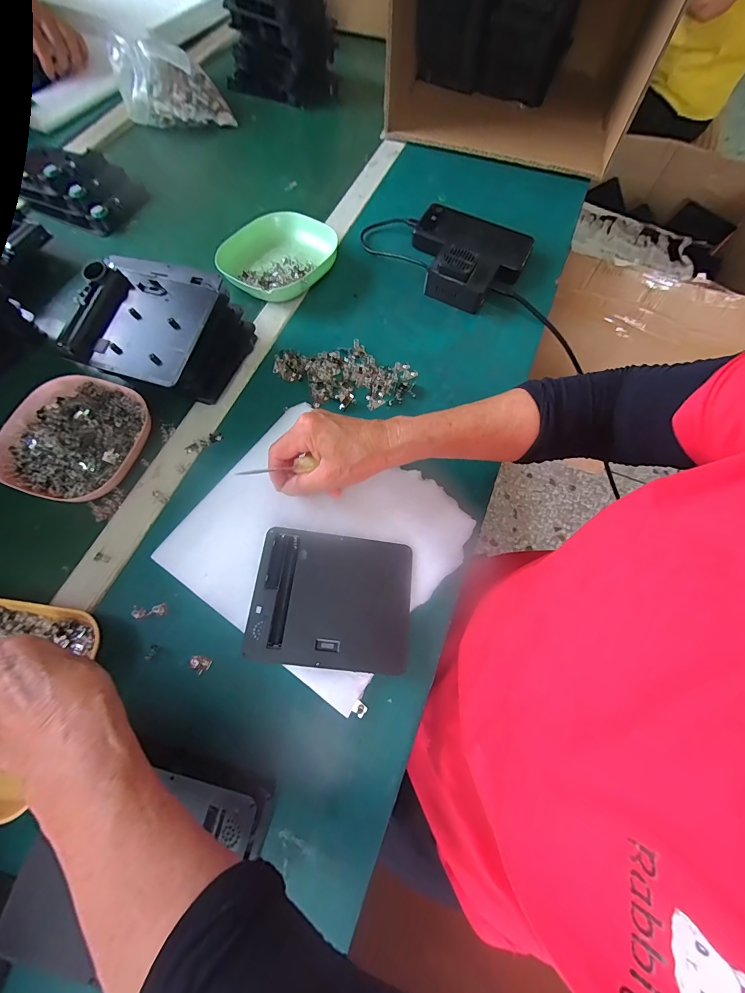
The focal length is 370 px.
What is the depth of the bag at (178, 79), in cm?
60.2
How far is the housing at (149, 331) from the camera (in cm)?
36.3
